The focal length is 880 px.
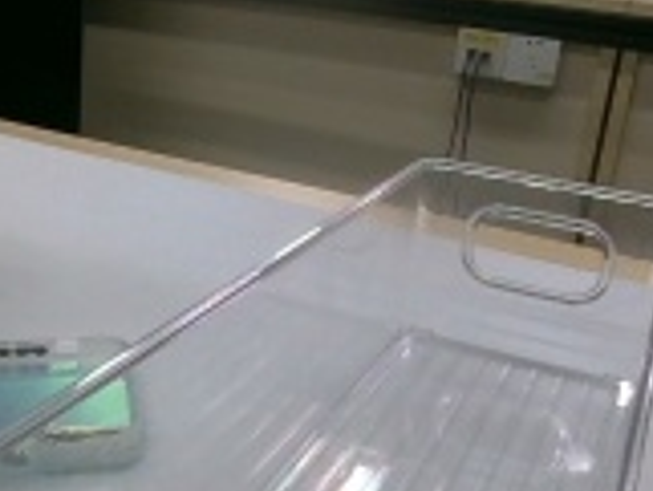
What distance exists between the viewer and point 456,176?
340 mm

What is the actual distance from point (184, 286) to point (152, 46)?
4.865 feet

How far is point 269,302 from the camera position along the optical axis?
0.229 m

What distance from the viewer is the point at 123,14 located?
1.791m

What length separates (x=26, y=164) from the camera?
54.6 centimetres

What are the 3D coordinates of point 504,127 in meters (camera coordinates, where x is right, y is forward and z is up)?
(0.312, 1.585, 0.203)

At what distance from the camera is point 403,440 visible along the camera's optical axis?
0.937ft

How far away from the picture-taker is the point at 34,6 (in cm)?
143.9

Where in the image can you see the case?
(22,411)

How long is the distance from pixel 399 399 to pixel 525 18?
1.255 meters

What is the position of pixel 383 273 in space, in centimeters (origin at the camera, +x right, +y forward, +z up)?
(2.0, 31.9, -1.1)

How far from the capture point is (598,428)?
0.990ft

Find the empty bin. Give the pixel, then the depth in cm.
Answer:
[391,452], 27.8 cm

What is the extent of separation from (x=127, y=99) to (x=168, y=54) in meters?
0.142

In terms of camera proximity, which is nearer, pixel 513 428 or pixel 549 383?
pixel 513 428

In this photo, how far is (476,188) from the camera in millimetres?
340

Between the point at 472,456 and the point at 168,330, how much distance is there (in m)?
0.136

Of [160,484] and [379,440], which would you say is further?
[379,440]

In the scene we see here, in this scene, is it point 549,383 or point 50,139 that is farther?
point 50,139
